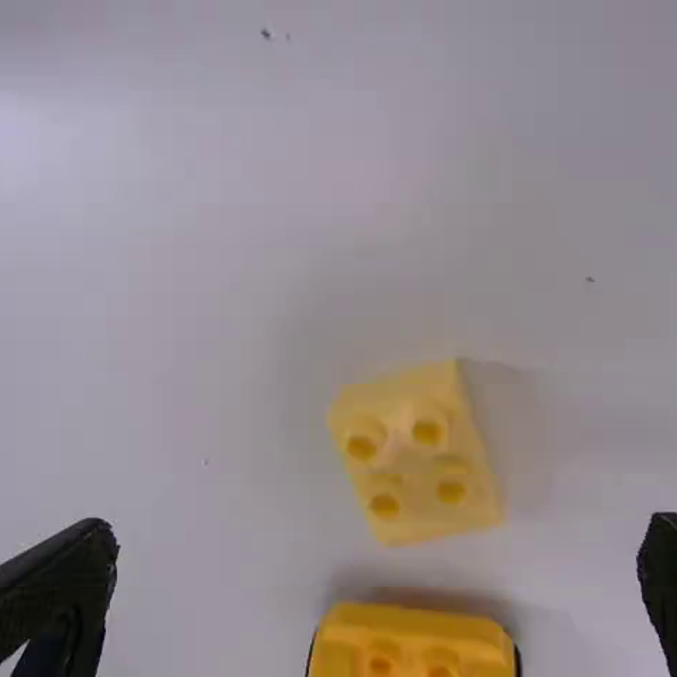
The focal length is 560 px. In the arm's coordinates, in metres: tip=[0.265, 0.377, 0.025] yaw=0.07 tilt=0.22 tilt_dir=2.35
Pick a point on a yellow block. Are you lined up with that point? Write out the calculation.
Yellow block: pixel (402, 429)
Spot straight below the gripper: (405, 449)
Error right in the picture: about -0.001 m
Error up in the picture: about 0.005 m
Picture right, in the arm's axes = (cos(yaw), sin(yaw)) = (cos(0.07), sin(0.07)) = (0.998, 0.070)
Picture up, in the arm's axes = (-sin(yaw), cos(yaw)) = (-0.070, 0.998)
Move = error right * picture right + error up * picture up = -0.001 * (0.998, 0.070) + 0.005 * (-0.070, 0.998) = (-0.001, 0.005) m
New position = tip + move = (0.265, 0.377) + (-0.001, 0.005) = (0.264, 0.382) m
Length of the move = sqrt((-0.001)^2 + 0.005^2) = 0.005 m
Lined up (within 0.02 m)? 0.005 < 0.02, so yes
